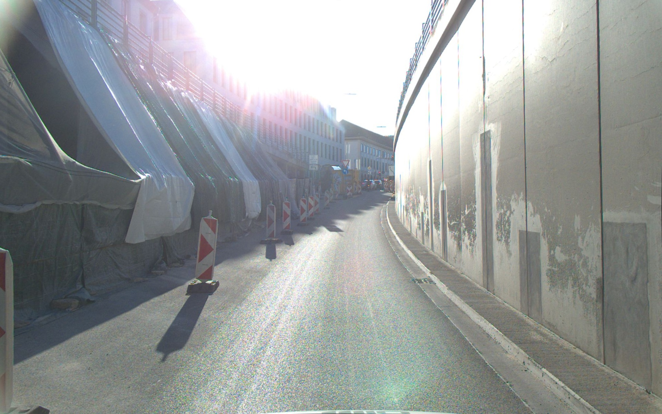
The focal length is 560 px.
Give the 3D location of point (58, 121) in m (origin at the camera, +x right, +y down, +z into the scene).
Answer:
(-10.79, -3.03, 21.59)

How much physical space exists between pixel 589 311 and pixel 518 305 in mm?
2185

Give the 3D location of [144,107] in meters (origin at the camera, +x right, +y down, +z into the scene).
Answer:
(-4.73, -2.26, 13.74)

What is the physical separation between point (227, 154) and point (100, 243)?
12390 millimetres

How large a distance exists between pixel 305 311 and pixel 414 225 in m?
12.5

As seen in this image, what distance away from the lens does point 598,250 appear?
5240 millimetres

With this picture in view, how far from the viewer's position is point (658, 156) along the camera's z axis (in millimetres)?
4220

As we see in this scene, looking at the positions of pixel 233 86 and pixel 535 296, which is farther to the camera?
pixel 233 86

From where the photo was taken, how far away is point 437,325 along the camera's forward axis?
23.0 ft

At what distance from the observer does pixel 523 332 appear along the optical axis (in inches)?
245

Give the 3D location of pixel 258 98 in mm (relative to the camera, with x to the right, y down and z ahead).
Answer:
(-10383, -13314, 73899)

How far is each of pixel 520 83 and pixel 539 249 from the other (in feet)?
6.97

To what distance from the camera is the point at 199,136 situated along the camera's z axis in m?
18.1

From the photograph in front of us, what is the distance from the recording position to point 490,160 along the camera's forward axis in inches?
349

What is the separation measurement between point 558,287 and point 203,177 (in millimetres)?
10921

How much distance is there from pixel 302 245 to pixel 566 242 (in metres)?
11.9

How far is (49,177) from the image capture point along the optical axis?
24.3ft

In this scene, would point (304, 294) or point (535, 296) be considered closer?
point (535, 296)

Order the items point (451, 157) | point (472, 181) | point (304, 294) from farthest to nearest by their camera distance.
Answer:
point (451, 157) > point (472, 181) > point (304, 294)

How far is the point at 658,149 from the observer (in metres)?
4.23

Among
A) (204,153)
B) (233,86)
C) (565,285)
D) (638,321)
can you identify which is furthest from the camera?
(233,86)

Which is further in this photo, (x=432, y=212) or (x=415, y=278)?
(x=432, y=212)

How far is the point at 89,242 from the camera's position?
29.2 ft
